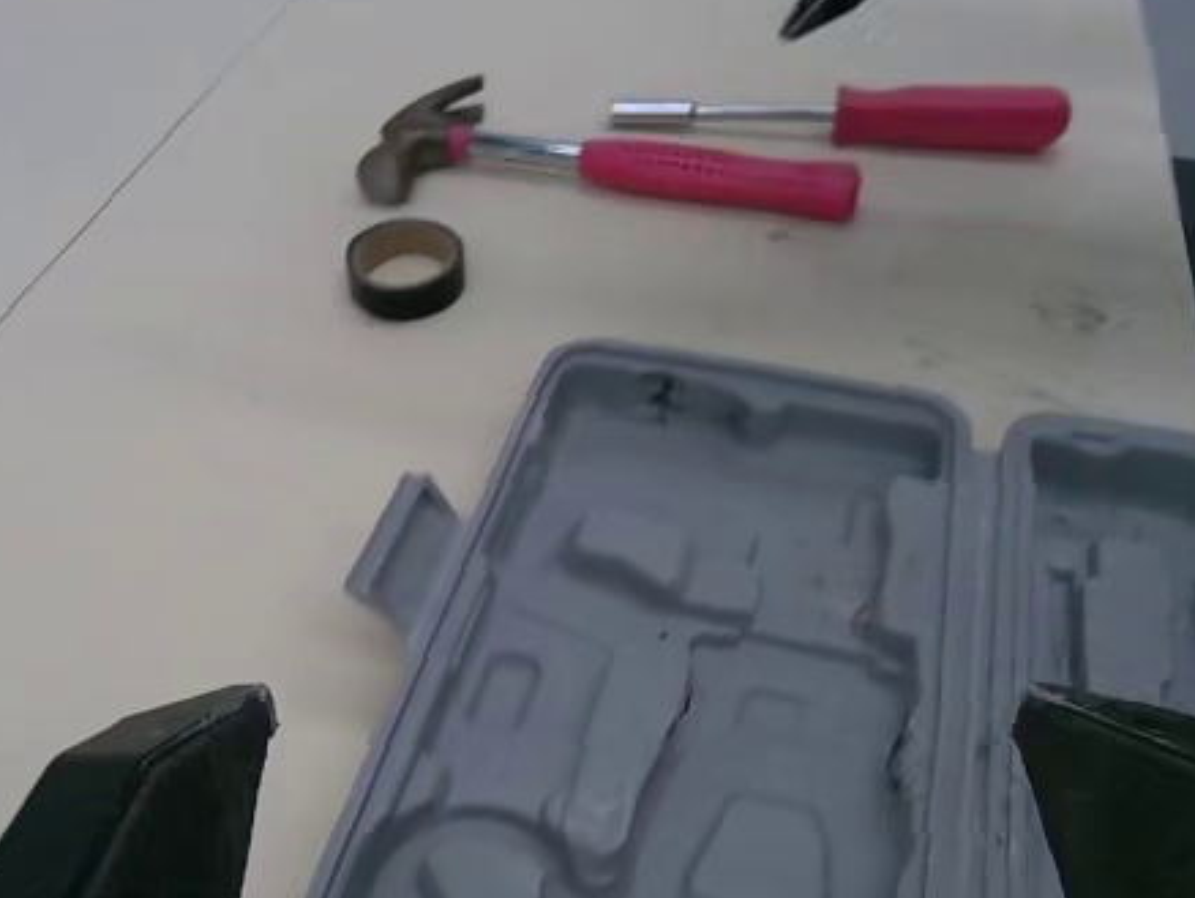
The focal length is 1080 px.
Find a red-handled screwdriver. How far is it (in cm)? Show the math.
Position in the image: (989, 121)
Edges: (612, 104), (1068, 122)
Span in pixels = sqrt((1068 - 612)^2 + (122 - 104)^2) = 456 px
Actual span ≈ 17.5 cm
Depth = focal length * actual span / span in pixels = 1080 * 17.5 / 456 = 41.4 cm
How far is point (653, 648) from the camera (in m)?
0.255
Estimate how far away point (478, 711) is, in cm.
24.7
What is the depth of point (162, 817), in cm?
7.4
